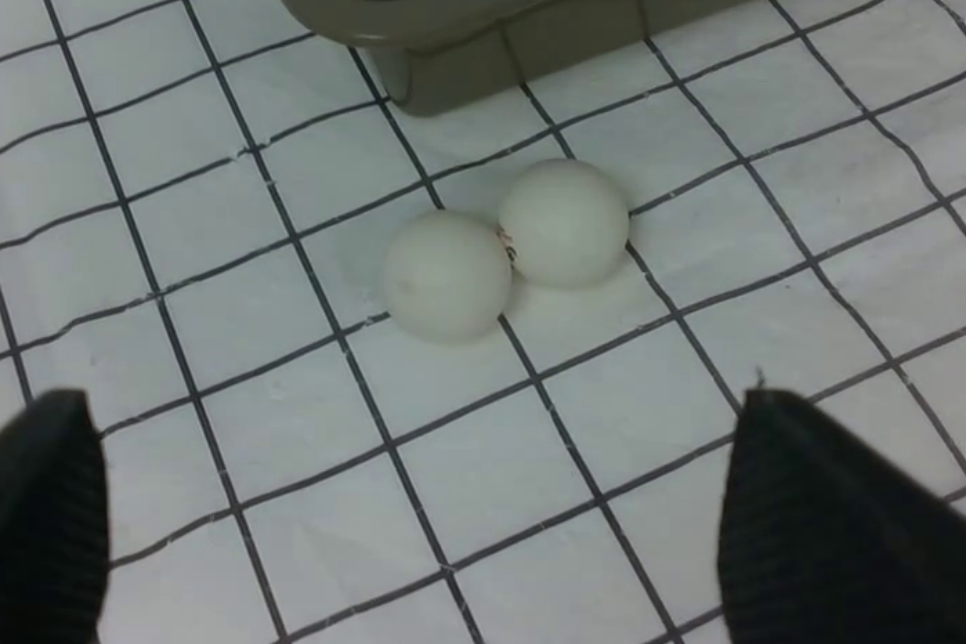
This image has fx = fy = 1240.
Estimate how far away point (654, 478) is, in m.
0.355
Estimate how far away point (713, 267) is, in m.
0.392
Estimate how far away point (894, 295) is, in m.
0.382
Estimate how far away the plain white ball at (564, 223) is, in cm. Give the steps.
Physical size ≈ 3.9 cm
Edge pixels: (499, 223), (629, 223)
Size in pixels = 629 - 499 = 130 px
Depth = focal length × physical size / size in pixels = 1240 × 3.9 / 130 = 37.2 cm
